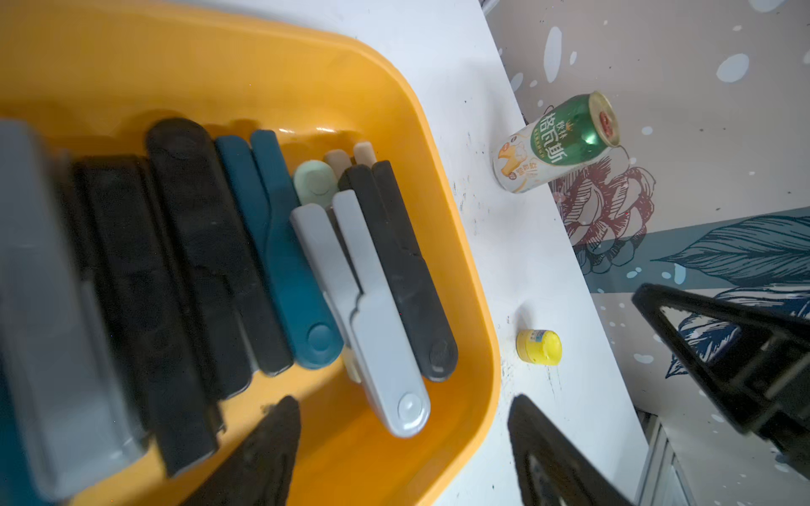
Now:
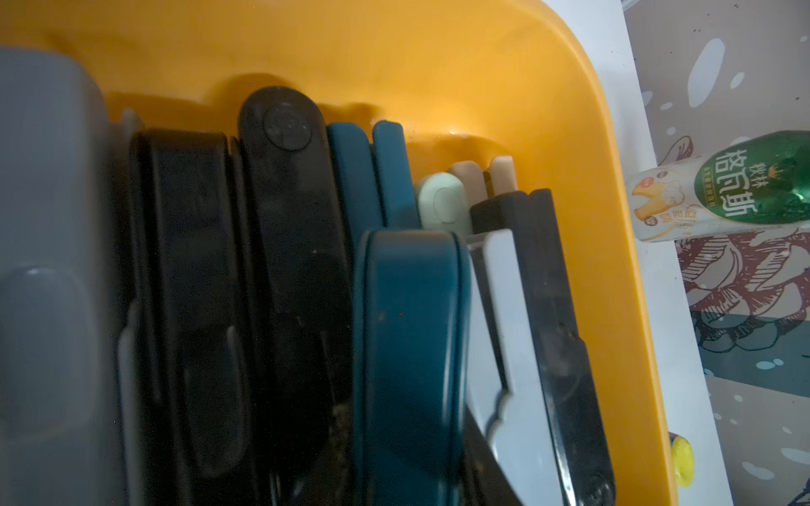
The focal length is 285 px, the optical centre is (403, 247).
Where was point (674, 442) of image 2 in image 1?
[543, 334]
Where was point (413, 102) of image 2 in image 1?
[286, 113]
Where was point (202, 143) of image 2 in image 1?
[119, 162]
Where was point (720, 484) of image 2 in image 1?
[611, 371]
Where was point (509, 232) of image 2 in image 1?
[351, 191]
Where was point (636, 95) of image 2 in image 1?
[503, 79]
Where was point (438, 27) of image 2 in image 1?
[278, 64]
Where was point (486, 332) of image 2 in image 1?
[343, 257]
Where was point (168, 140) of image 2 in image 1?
[95, 163]
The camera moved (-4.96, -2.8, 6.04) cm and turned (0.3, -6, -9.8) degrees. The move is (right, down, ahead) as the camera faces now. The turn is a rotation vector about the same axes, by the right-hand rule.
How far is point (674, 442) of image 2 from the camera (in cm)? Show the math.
Match in image 1: (543, 334)
Lens distortion: small, but non-square pixels can throw off triangulation
Depth by eye ≈ 21.9 cm
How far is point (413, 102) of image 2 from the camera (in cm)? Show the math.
Match in image 1: (286, 113)
Lens distortion: small, but non-square pixels can throw off triangulation
Depth by eye ≈ 14.5 cm
